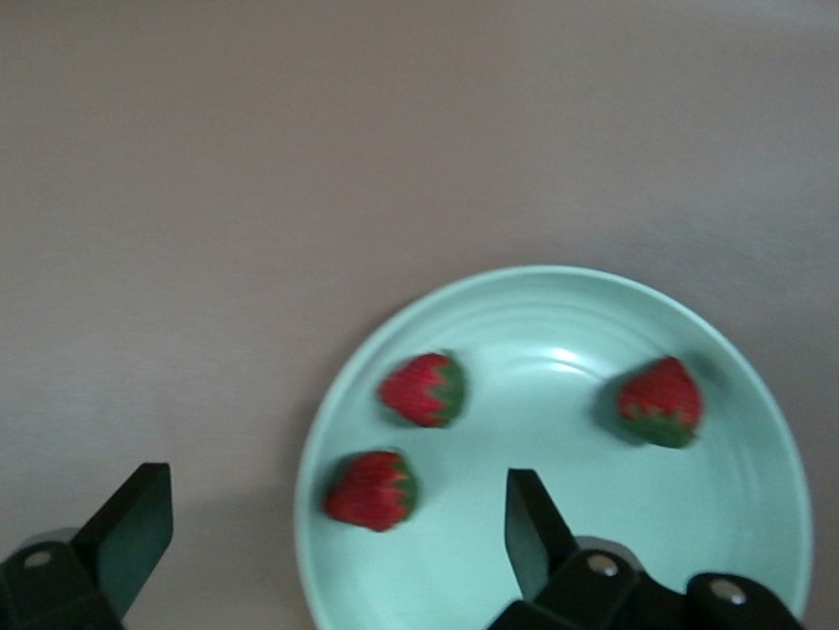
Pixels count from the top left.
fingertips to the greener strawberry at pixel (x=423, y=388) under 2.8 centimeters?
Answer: Nope
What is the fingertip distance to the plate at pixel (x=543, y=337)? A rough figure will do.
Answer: Around 12 centimeters, I'd say.
